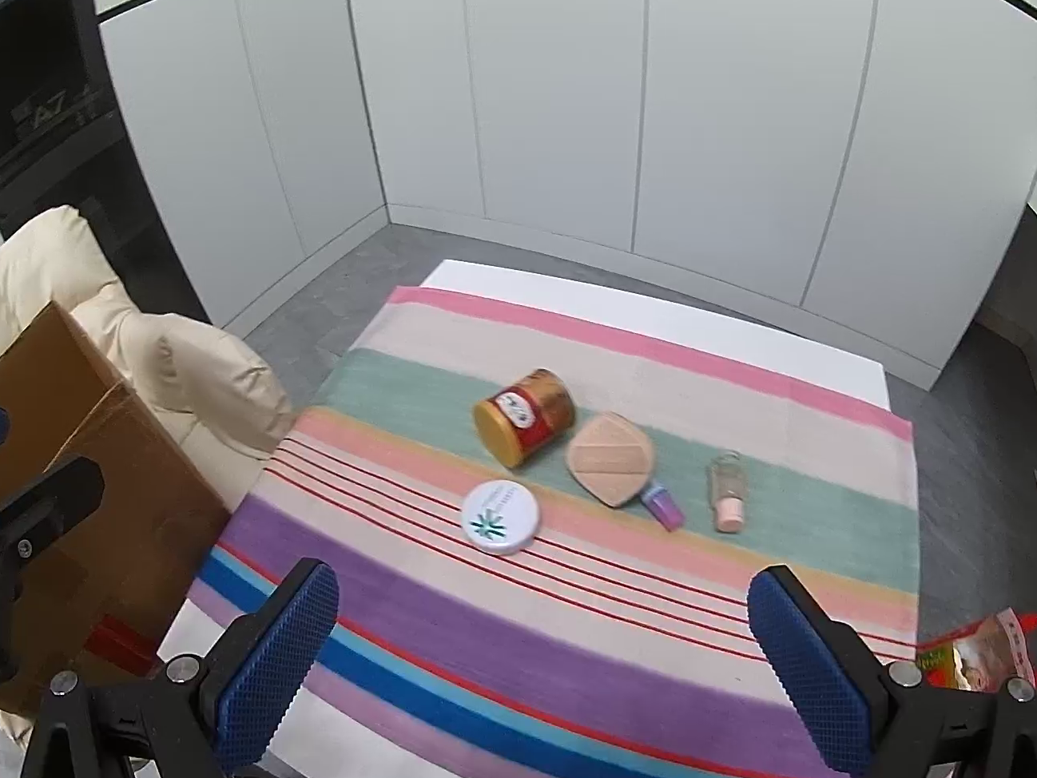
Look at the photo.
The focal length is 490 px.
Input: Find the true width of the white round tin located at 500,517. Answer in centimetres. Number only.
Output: 5.9
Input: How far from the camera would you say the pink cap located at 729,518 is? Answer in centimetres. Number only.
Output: 33.5
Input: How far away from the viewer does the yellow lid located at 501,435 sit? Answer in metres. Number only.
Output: 0.363
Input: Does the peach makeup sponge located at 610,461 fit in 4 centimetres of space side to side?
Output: no
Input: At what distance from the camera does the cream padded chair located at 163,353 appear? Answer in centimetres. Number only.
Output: 43.4
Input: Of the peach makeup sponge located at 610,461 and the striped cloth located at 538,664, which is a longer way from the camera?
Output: peach makeup sponge
